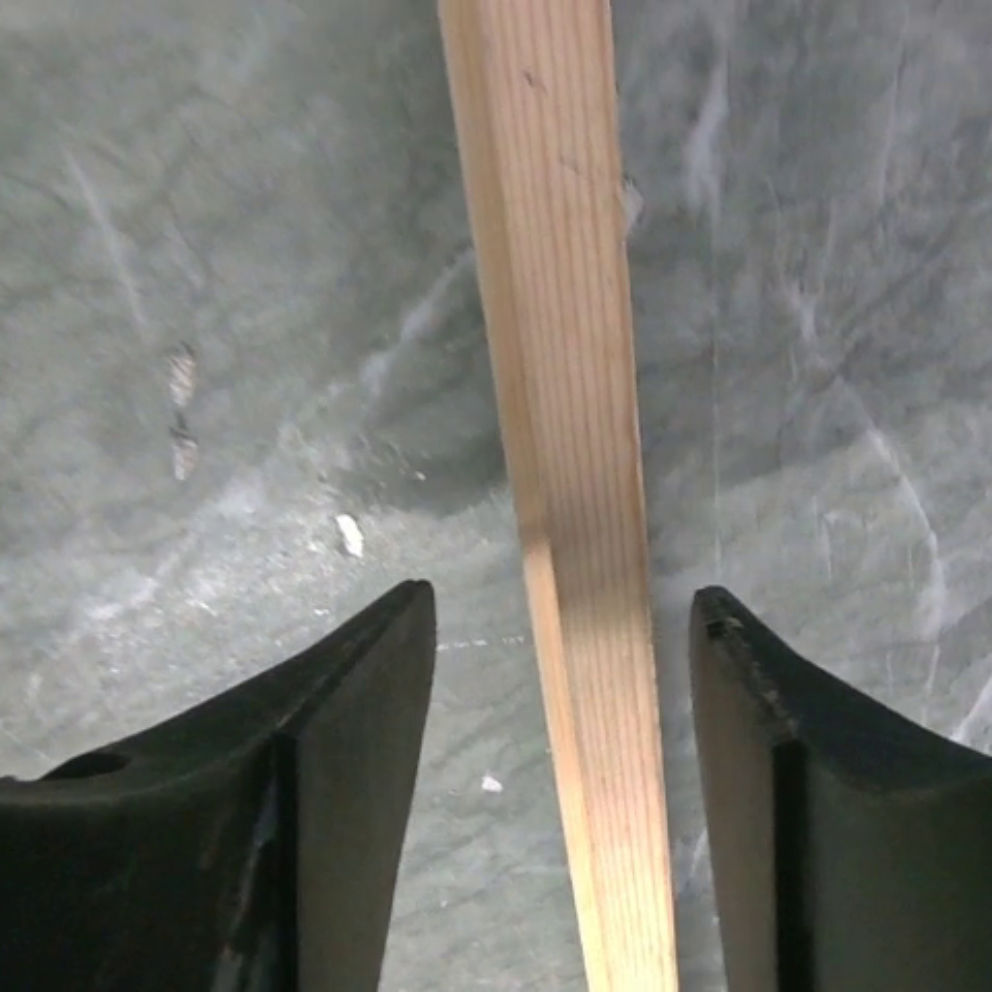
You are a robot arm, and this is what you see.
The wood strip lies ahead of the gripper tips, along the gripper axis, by 1.6 inches.
